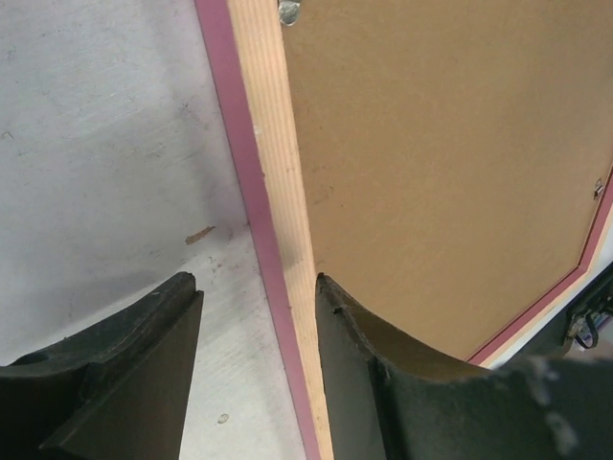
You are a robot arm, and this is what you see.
The surface at (301,314) to the surface at (548,37), how far? Roughly is fine. Roughly 8 inches
Give me the range from the camera to the surface at (548,37). Roughly is fine. Roughly 9 inches
Estimate how far from the lens the surface at (467,166) is. Roughly is fine. Roughly 9 inches
Which of the surface at (577,338) and the surface at (468,213) is the camera farther from? The surface at (577,338)
From the camera's point of view, is the surface at (301,314) more than 17 inches away? Write 1 for yes and 0 for no. 0
The surface at (409,297) — depth? Roughly is fine. Roughly 10 inches
So how far is the surface at (577,338) from the surface at (468,213)? Roughly is fine. Roughly 17 inches
